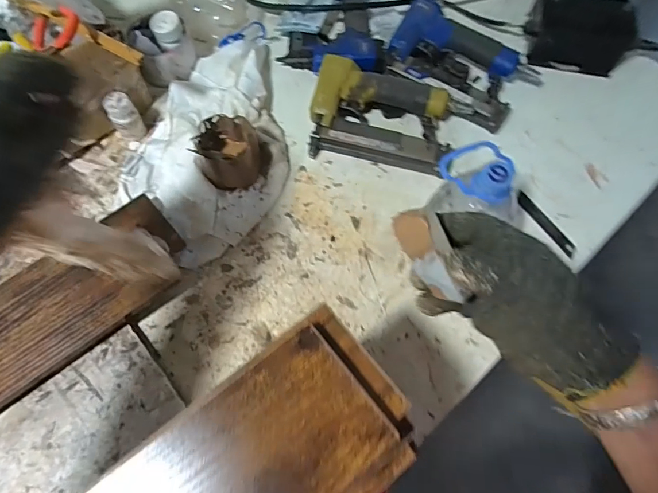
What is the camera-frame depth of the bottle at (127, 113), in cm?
53.3
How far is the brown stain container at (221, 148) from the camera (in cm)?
50.7
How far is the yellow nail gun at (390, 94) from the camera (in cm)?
54.7
